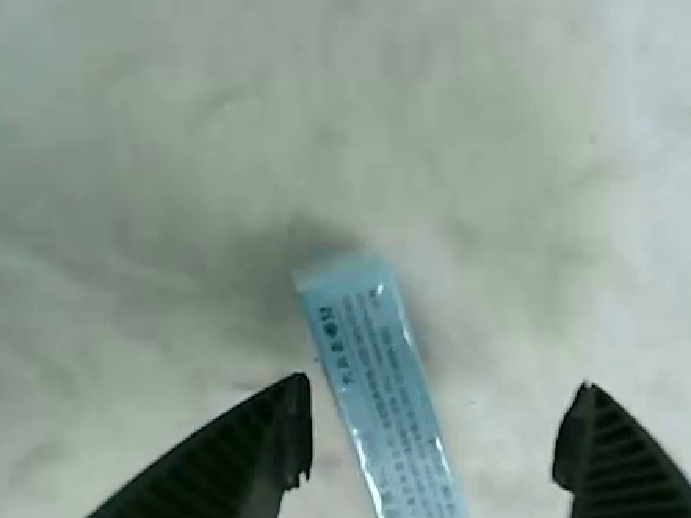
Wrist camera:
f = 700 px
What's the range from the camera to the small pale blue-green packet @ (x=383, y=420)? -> 5.4 in
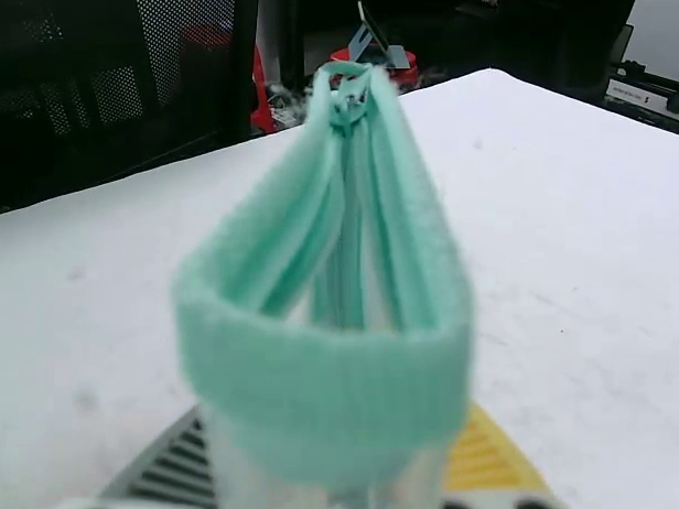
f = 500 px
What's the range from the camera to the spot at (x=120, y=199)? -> 17.9 in
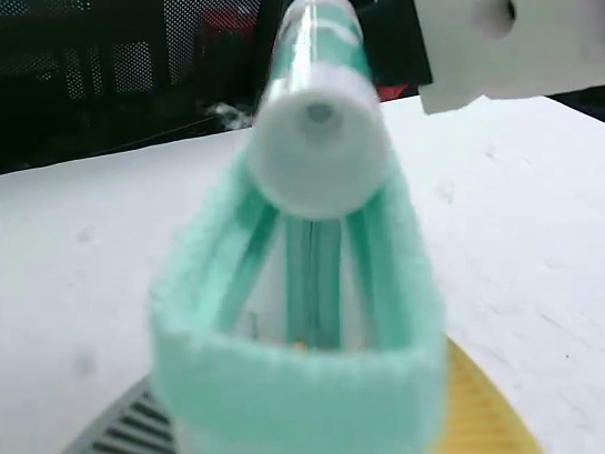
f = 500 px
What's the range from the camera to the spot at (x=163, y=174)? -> 18.2 in
